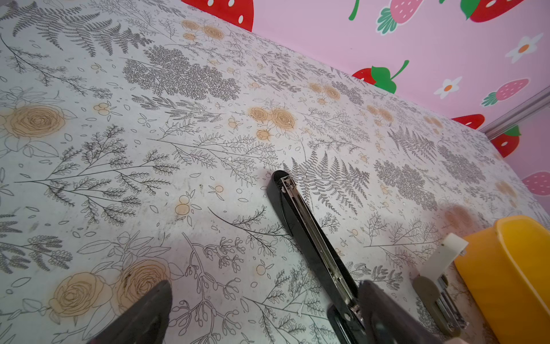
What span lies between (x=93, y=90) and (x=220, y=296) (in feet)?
0.833

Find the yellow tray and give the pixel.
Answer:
[512,277]

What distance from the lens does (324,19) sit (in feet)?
1.437

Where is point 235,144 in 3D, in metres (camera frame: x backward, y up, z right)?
(-0.252, 0.043, -0.043)

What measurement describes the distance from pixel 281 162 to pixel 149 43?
26.5 cm

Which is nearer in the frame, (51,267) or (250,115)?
(51,267)

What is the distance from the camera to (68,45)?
241mm

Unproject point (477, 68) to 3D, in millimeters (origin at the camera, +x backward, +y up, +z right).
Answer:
(-516, 279, 562)

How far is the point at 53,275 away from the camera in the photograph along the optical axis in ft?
0.451

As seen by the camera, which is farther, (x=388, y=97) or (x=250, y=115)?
(x=388, y=97)

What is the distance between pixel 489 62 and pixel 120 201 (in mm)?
845

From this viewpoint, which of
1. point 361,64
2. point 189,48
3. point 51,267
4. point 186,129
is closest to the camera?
point 51,267

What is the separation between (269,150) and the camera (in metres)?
0.269

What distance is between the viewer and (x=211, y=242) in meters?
0.184

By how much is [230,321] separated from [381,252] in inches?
7.88

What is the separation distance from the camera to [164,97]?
9.91 inches

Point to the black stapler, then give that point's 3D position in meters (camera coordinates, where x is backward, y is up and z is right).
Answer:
(309, 235), at (-0.192, -0.052, 0.042)

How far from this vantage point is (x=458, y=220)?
342mm

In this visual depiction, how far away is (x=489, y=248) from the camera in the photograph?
0.246 meters
